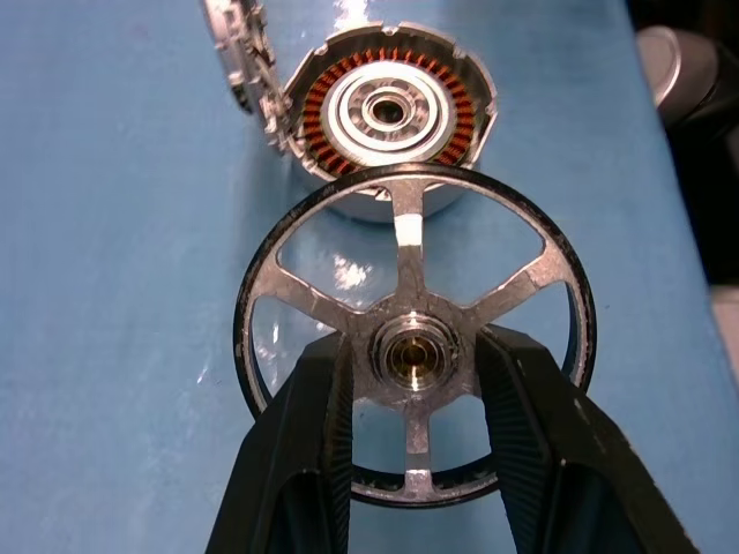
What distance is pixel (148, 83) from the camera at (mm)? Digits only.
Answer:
236
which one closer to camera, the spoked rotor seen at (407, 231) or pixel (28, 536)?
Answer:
spoked rotor seen at (407, 231)
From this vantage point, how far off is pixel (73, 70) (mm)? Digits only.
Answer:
239
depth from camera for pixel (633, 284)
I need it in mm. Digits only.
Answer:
208
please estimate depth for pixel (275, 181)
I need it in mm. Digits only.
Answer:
221
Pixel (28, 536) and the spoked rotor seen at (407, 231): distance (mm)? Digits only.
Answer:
191
